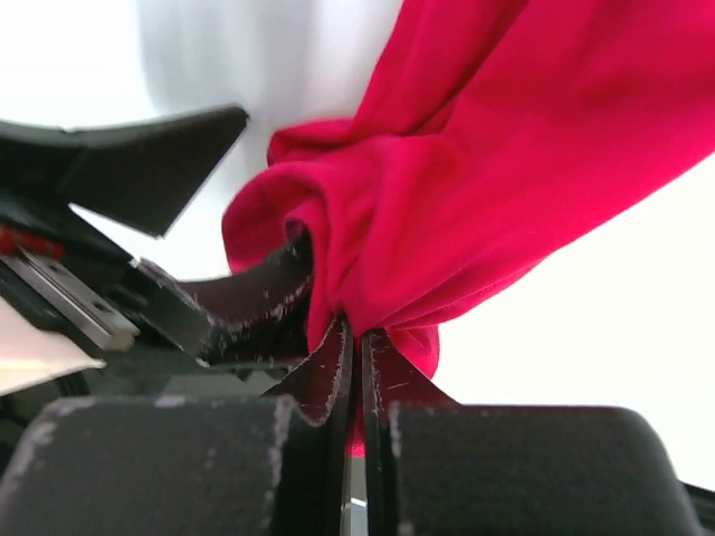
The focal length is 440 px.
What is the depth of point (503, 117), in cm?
17.2
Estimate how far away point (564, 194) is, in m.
0.16
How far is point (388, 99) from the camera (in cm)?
19.3
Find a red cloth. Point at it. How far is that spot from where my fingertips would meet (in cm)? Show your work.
Where the fingertips would meet: at (359, 320), depth ≈ 14.9 cm
Red cloth: at (515, 123), depth ≈ 17.1 cm
Ahead = object depth − fingertip depth = 17.1 − 14.9 = 2.2 cm
Right of the fingertips ≈ 6.1 cm
Down from the fingertips ≈ -7.5 cm
Total distance = √(ahead² + right² + down²) = √(2.2² + 6.1² + (-7.5)²) = 9.9 cm
